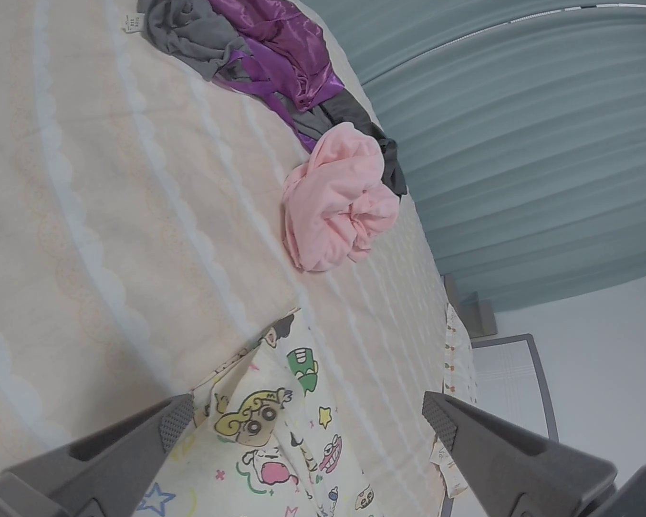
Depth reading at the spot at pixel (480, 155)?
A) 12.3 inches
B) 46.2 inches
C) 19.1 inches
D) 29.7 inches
B
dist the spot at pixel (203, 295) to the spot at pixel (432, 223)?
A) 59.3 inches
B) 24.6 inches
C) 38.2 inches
A
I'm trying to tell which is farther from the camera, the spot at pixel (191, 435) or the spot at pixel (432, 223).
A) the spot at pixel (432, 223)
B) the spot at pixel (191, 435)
A
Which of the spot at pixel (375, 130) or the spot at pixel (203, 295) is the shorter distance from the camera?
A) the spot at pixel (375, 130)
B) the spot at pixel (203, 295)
B
